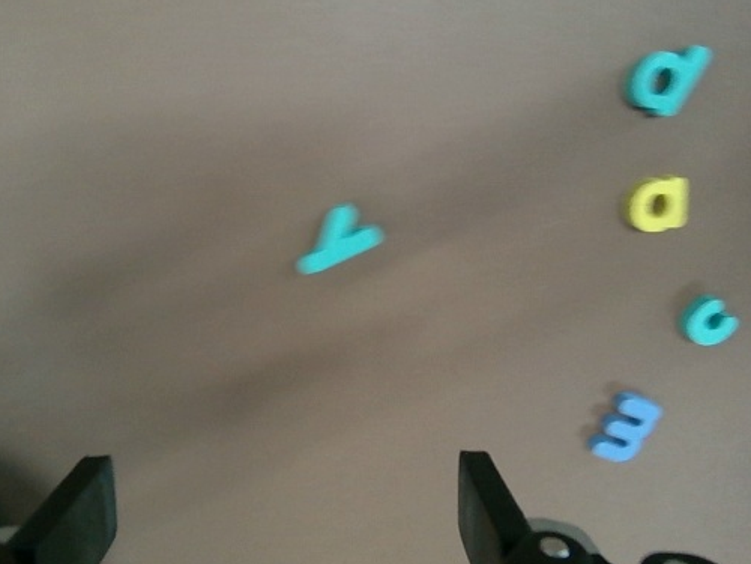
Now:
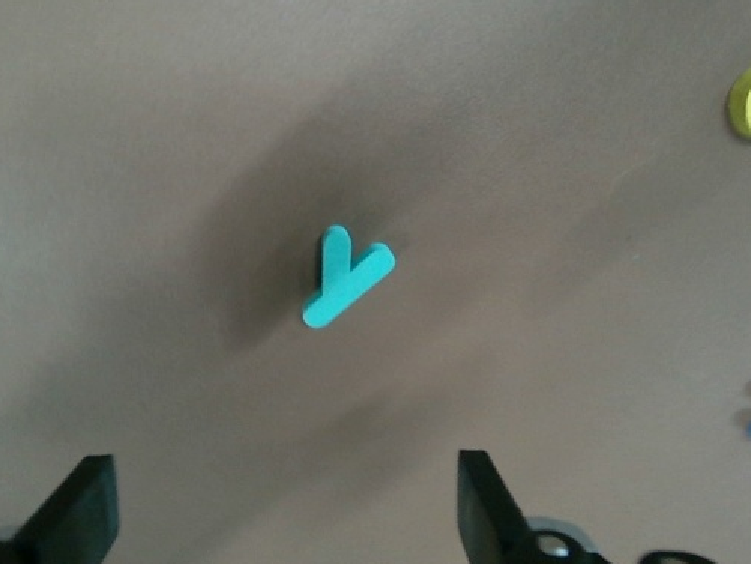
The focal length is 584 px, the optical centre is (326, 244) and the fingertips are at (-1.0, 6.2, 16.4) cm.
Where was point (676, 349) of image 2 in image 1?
[552, 365]
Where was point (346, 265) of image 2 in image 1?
[345, 231]
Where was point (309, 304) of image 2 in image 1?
[302, 256]
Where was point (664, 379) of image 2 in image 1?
[539, 386]
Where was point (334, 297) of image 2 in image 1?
[324, 254]
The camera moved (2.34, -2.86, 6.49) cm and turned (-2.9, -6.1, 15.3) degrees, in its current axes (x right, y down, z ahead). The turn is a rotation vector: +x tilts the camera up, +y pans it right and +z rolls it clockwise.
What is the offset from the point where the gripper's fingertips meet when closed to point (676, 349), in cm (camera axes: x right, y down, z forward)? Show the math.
Same point in image 1: (552, 365)
Lens distortion: small
Without the rotation = (552, 365) rotated by (2.9, 6.1, -15.3) degrees = (646, 265)
Parallax in y = 265 - 349 = -84 px
Pixels from centre = 265 - 244 = 21 px
Depth = (focal length × move down - pixels from centre × move ahead) / parallax = (584 × (-2.86) - 21 × 6.49) / (-84) = (-1670.24 - 136.29) / (-84) = -1806.53 / (-84) = 21.5 cm
Right of the camera = (x - centre x) × depth / focal length = (676 - 326) × 21.5 / 584 = 12.9 cm
Down from the camera = (y - centre y) × depth / focal length = (349 - 244) × 21.5 / 584 = 3.9 cm
From the fingertips = (right, down, depth) - fingertips = (12.9, 3.9, 21.5) - (-1.0, 6.2, 16.4) = (13.9, -2.3, 5.1) cm
Between the fingers? no
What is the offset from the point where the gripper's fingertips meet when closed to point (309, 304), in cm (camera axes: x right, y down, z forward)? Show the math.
Same point in image 1: (302, 256)
Lens distortion: small
Without the rotation = (302, 256) rotated by (2.9, 6.1, -15.3) degrees = (364, 224)
Parallax in y = 224 - 304 = -80 px
Pixels from centre = 224 - 244 = -20 px
Depth = (focal length × move down - pixels from centre × move ahead) / parallax = (584 × (-2.86) - (-20) × 6.49) / (-80) = (-1670.24 - (-129.8)) / (-80) = -1540.44 / (-80) = 19.3 cm
Right of the camera = (x - centre x) × depth / focal length = (309 - 326) × 19.3 / 584 = -0.6 cm
Down from the camera = (y - centre y) × depth / focal length = (304 - 244) × 19.3 / 584 = 2.0 cm
From the fingertips = (right, down, depth) - fingertips = (-0.6, 2.0, 19.3) - (-1.0, 6.2, 16.4) = (0.4, -4.2, 2.9) cm
Between the fingers? no
